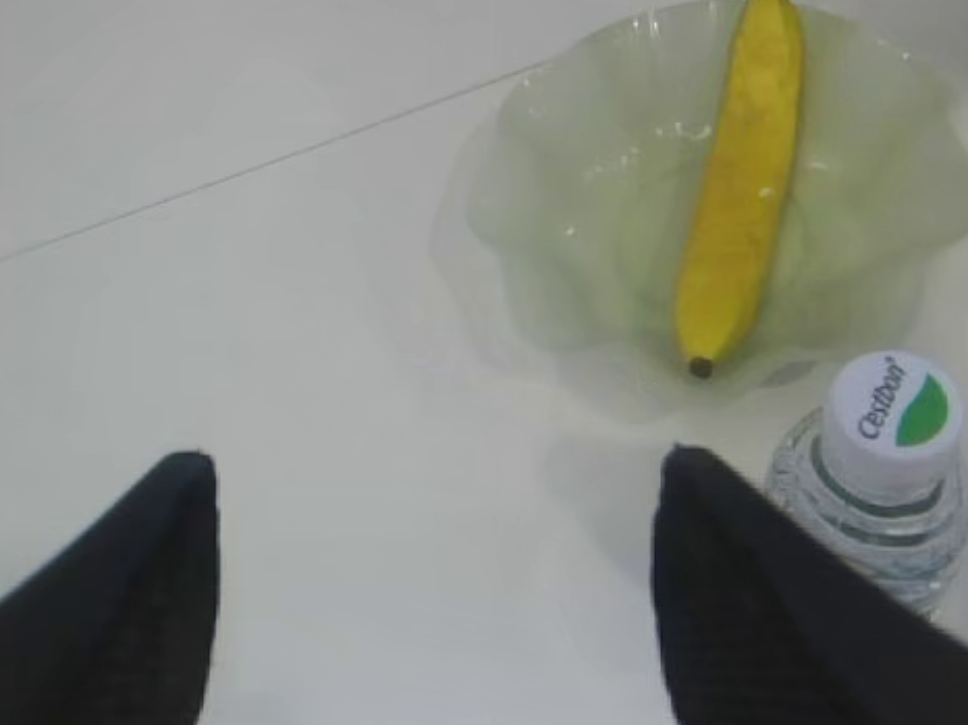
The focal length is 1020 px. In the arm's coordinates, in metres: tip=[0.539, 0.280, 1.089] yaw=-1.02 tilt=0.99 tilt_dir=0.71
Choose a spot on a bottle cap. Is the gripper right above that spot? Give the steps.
Bottle cap: pixel (896, 408)
Going straight down, the gripper lands: below the image
Error right in the image ≈ 0.088 m
Error up in the image ≈ 0.074 m
Image right, in the arm's axes = (cos(yaw), sin(yaw)) = (cos(-1.02), sin(-1.02)) = (0.523, -0.852)
Image up, in the arm's axes = (-sin(yaw), cos(yaw)) = (0.852, 0.523)
Move = error right × image right + error up × image up = 0.088 × (0.523, -0.852) + 0.074 × (0.852, 0.523) = (0.109, -0.036) m
Target = tip + move = (0.539, 0.280) + (0.109, -0.036) = (0.648, 0.244) m
Length of the move = √(0.109² + (-0.036)²) = 0.115 m
Lined up (within 0.02 m)? 0.115 ≥ 0.02, so no
